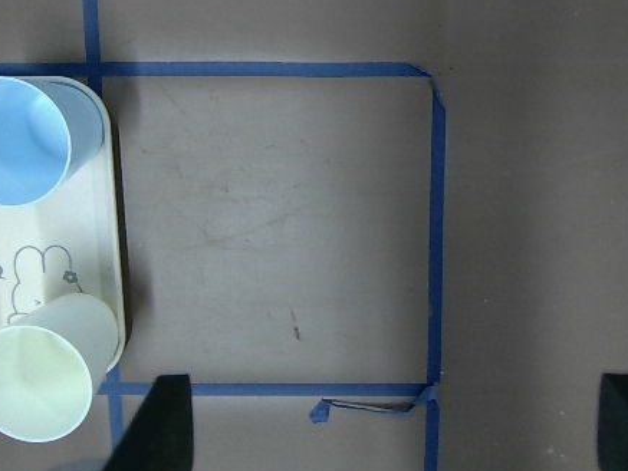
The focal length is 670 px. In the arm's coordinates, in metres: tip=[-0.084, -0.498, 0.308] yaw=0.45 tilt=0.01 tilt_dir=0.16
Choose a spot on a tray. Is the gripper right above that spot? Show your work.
Tray: pixel (3, 260)
Where the gripper would land: (368, 179)
Offset right in the picture ≈ -0.267 m
Offset up in the picture ≈ -0.054 m
Picture right, in the arm's axes = (cos(yaw), sin(yaw)) = (cos(0.45), sin(0.45)) = (0.900, 0.435)
Picture up, in the arm's axes = (-sin(yaw), cos(yaw)) = (-0.435, 0.900)
Move = offset right · picture right + offset up · picture up = -0.267 · (0.900, 0.435) + (-0.054) · (-0.435, 0.900) = (-0.217, -0.165) m
Target = tip + move = (-0.084, -0.498) + (-0.217, -0.165) = (-0.301, -0.663) m
Length of the move = √((-0.217)² + (-0.165)²) = 0.273 m
Lined up (within 0.02 m)? 0.273 ≥ 0.02, so no
